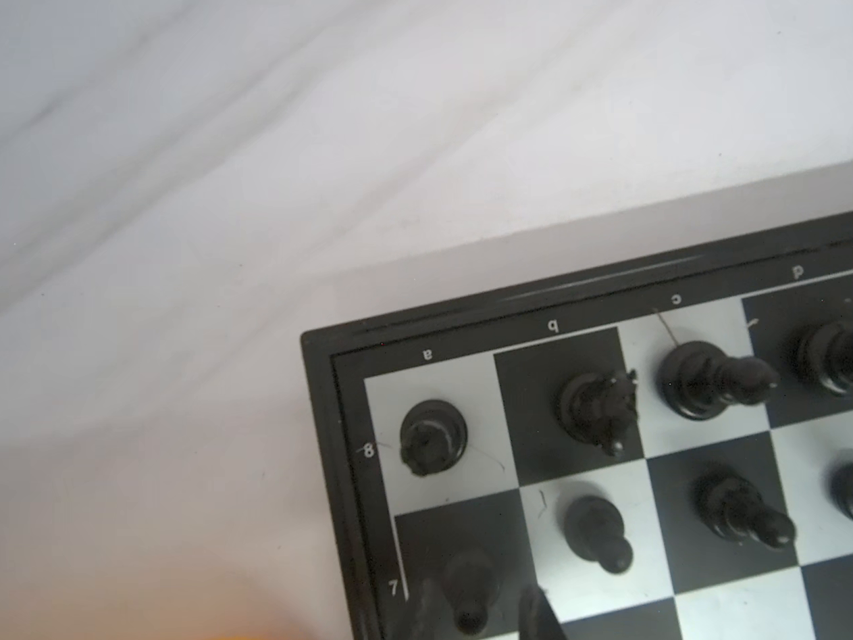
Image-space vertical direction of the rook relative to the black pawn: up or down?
up
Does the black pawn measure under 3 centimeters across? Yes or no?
yes
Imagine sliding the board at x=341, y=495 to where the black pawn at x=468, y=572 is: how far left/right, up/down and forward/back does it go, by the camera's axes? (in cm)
3.4 centimeters right, 1.8 centimeters down, 0.4 centimeters back
